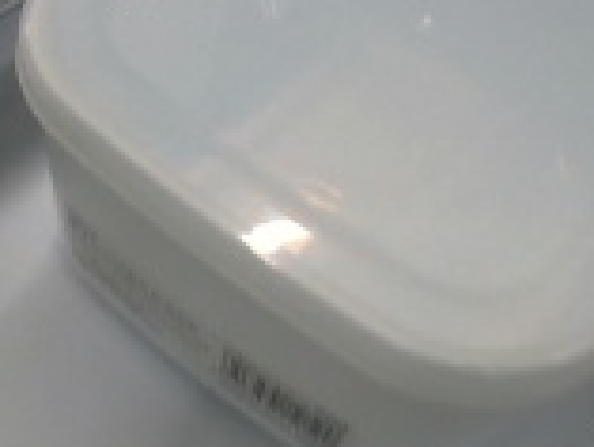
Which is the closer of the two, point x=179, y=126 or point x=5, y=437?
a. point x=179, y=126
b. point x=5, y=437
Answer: a
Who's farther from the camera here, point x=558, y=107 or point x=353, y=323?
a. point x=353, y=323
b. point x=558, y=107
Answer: b
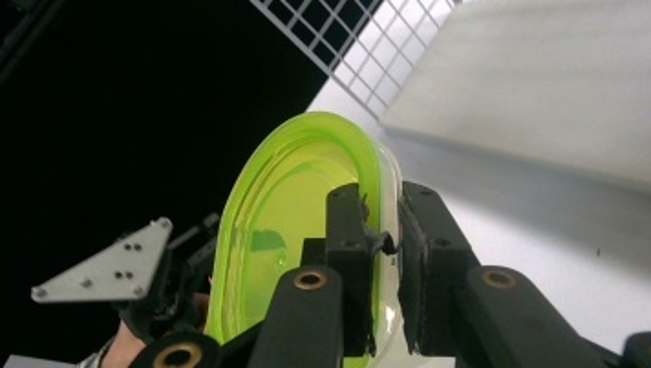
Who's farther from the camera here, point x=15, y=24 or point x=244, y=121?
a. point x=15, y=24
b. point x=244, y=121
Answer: b
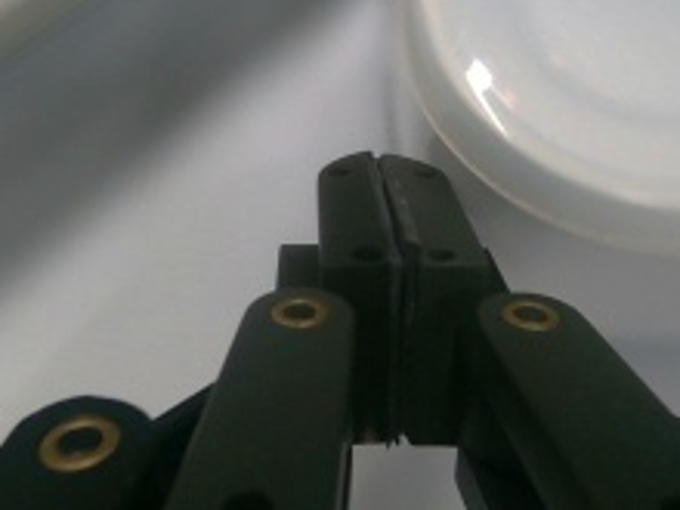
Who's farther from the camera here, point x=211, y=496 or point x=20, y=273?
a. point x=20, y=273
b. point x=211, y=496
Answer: a
